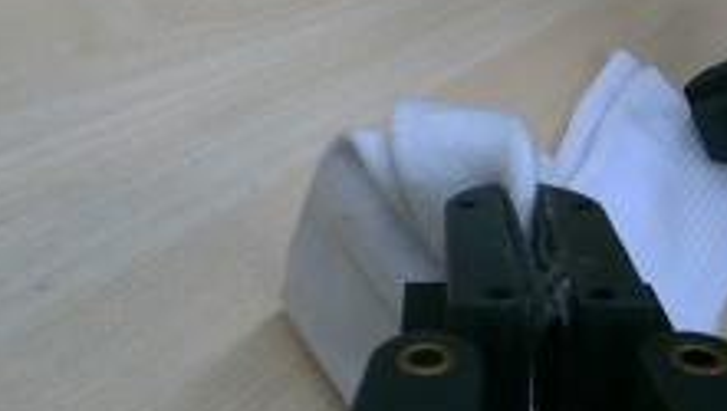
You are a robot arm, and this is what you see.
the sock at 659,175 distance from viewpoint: 0.24 meters.
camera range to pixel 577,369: 0.08 meters.
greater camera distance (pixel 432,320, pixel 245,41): Pixel 245,41.
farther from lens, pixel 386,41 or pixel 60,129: Pixel 386,41.
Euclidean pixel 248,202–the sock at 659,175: 0.14 meters.
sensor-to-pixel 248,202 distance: 0.19 meters.
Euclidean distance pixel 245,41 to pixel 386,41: 0.05 meters.
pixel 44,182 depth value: 0.17 meters.
